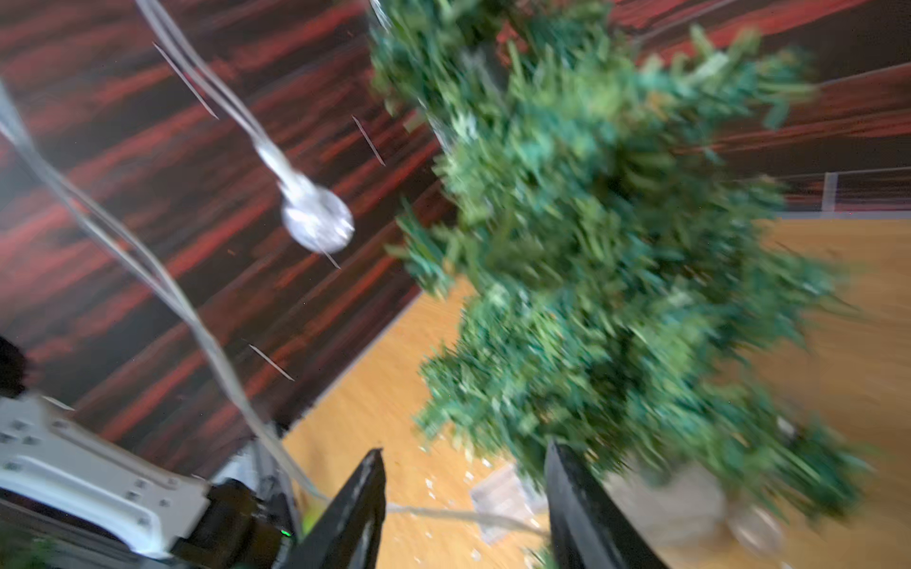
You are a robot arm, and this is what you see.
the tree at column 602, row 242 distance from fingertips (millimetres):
81
